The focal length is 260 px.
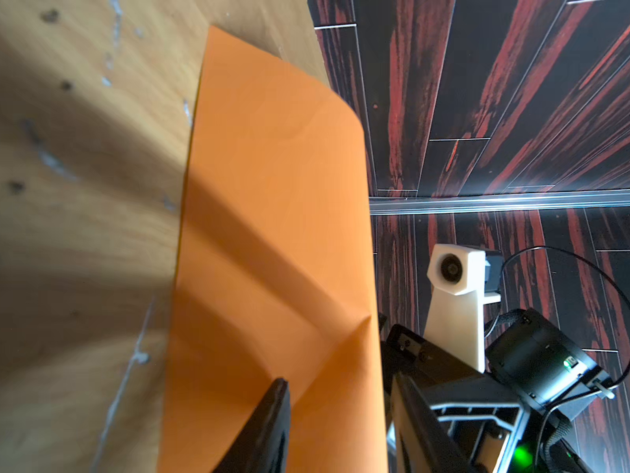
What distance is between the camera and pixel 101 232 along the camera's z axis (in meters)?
0.074

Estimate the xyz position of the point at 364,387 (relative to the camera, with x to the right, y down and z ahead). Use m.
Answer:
(0.019, 0.053, 0.097)

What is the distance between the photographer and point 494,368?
21.1cm

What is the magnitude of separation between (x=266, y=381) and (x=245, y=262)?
0.137 ft

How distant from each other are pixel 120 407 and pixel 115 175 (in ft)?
0.196

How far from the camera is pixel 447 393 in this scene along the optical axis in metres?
0.143

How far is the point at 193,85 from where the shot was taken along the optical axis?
0.354 ft

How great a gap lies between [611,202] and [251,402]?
97.3 cm

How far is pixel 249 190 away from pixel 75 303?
2.40 inches

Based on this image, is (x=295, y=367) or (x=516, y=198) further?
(x=516, y=198)

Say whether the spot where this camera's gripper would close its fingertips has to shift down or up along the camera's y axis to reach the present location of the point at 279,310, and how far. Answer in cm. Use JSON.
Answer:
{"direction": "up", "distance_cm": 2.4}

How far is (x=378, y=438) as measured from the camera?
3.75 inches

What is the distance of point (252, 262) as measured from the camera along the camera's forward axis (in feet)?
0.346

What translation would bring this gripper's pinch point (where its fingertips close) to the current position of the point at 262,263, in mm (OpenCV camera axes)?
(-29, -42, 12)

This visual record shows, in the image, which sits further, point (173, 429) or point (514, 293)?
point (514, 293)

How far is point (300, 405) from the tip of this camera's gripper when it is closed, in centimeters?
1.6

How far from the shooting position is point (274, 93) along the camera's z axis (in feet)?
0.401

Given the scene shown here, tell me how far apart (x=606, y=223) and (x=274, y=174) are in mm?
937

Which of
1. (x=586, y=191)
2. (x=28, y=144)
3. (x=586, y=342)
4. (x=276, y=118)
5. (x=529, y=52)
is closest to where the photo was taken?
(x=28, y=144)

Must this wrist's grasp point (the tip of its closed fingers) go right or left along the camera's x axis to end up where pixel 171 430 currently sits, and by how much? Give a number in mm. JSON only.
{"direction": "left", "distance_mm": 55}

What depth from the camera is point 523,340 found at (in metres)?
0.204

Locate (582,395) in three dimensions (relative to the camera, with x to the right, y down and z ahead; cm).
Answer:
(19.9, 11.1, 17.8)

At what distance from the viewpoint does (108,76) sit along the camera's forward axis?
7.7 centimetres

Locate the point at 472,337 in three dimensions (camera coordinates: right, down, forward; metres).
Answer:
(0.109, 0.065, 0.173)

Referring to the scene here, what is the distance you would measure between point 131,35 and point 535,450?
1.077 ft

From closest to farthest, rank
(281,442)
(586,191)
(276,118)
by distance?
1. (281,442)
2. (276,118)
3. (586,191)

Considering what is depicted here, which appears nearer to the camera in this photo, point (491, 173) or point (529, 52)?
point (529, 52)
